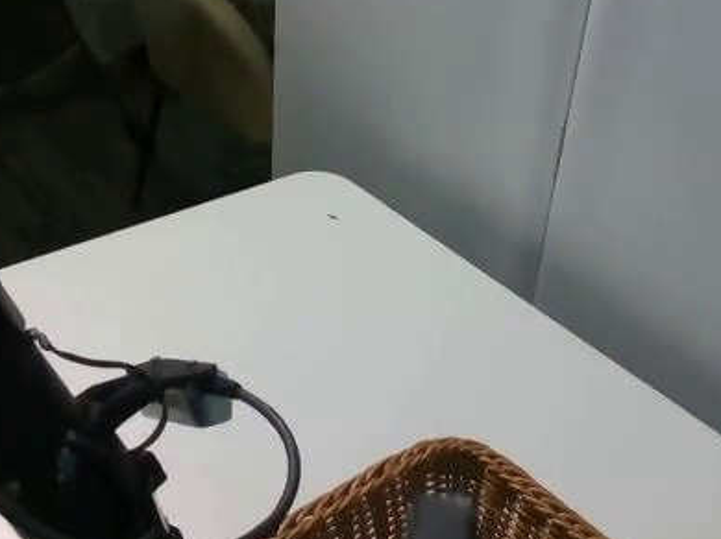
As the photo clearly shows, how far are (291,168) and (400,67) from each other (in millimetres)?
270

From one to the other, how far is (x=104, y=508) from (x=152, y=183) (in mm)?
2155

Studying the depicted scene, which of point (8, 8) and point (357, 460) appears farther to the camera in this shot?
point (8, 8)

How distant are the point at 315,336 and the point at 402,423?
115 millimetres

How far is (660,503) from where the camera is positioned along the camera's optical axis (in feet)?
2.50

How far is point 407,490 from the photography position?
680 mm

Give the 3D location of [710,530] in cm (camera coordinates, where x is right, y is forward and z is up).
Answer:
(23.2, 74.5, -17.4)

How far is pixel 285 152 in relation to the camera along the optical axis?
4.275ft

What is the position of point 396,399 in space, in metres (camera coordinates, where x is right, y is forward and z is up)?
(0.027, 0.828, -0.096)

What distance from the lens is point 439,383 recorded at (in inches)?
33.41

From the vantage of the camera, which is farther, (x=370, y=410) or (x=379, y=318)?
(x=379, y=318)

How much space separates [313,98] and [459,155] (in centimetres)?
23.4

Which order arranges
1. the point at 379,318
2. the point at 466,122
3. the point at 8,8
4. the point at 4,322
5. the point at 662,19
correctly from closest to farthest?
1. the point at 4,322
2. the point at 662,19
3. the point at 379,318
4. the point at 466,122
5. the point at 8,8

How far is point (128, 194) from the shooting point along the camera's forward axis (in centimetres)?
257.6

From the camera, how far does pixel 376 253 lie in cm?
99.0

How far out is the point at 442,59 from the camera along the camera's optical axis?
1.02 meters

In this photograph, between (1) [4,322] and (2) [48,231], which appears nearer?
(1) [4,322]

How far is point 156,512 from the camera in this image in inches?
21.11

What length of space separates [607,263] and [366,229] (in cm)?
22.0

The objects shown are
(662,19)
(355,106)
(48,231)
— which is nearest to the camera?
(662,19)

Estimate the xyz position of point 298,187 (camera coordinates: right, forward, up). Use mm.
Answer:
(-59, 1075, 79)

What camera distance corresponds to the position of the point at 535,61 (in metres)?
0.93

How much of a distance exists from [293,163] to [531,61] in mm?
424
